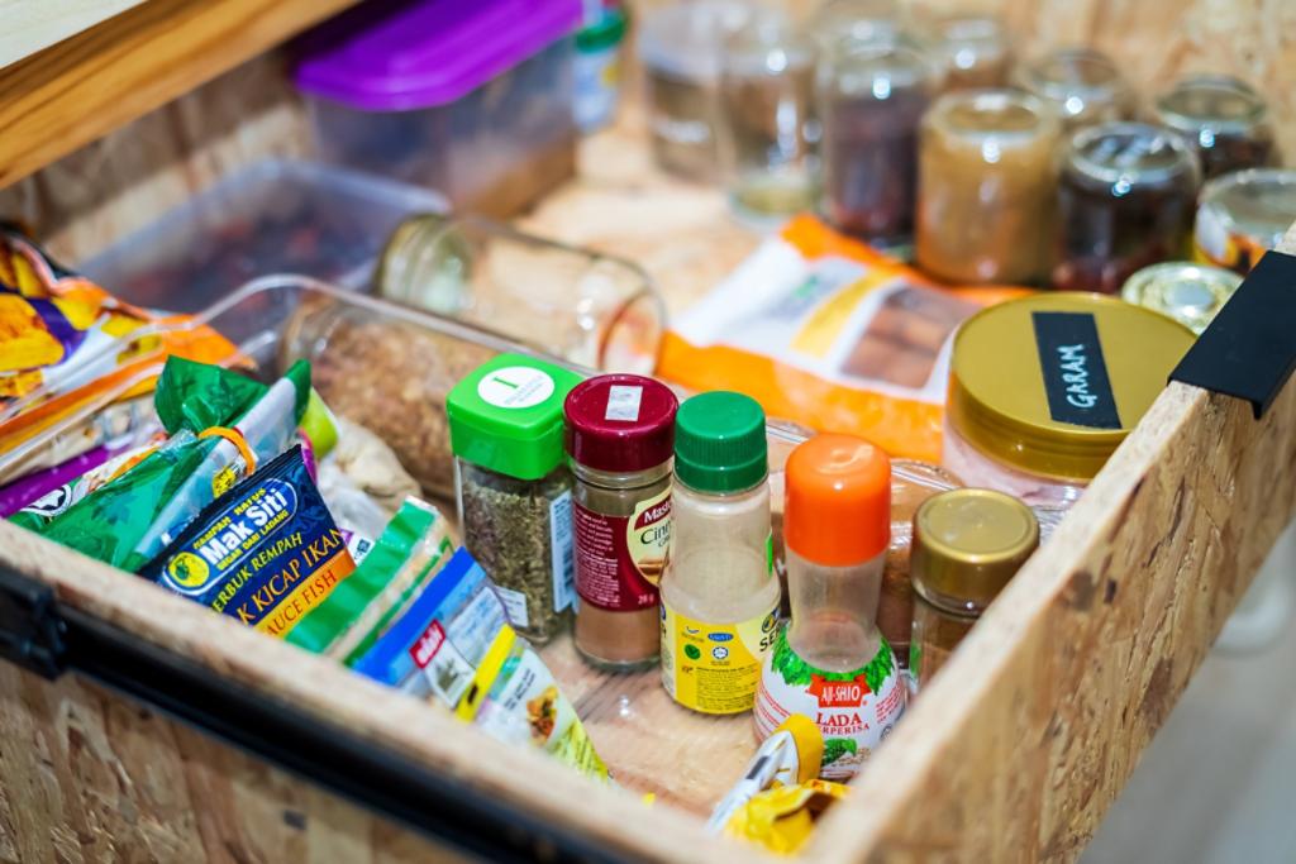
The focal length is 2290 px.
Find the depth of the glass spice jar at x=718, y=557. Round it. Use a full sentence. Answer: Along the camera's viewing axis, the glass spice jar at x=718, y=557 is 31 inches out.
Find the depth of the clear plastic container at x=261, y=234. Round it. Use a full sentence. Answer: Along the camera's viewing axis, the clear plastic container at x=261, y=234 is 42 inches out.
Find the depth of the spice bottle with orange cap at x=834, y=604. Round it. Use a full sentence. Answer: Along the camera's viewing axis, the spice bottle with orange cap at x=834, y=604 is 30 inches out.
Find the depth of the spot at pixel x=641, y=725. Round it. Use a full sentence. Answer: Along the camera's viewing axis, the spot at pixel x=641, y=725 is 32 inches out.
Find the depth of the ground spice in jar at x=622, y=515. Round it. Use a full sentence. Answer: Along the camera's viewing axis, the ground spice in jar at x=622, y=515 is 31 inches out.
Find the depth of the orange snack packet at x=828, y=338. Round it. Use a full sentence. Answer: Along the camera's viewing axis, the orange snack packet at x=828, y=338 is 38 inches out.
